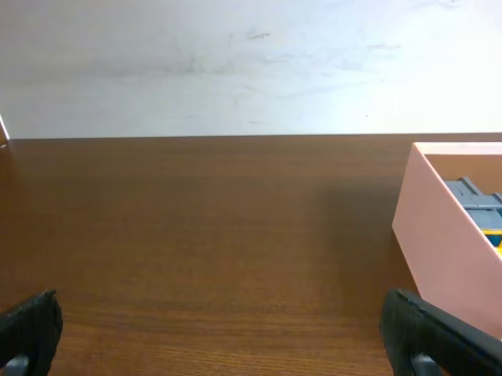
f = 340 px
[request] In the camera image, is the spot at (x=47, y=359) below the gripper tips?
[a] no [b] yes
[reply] b
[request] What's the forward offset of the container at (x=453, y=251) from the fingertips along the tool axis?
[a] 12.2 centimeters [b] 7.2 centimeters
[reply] a
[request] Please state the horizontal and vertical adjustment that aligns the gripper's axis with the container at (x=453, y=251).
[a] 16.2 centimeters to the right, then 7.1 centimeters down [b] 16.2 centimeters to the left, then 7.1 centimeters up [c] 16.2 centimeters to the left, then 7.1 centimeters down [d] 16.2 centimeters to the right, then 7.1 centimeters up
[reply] a
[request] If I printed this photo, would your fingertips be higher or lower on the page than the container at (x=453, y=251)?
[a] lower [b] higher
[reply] a
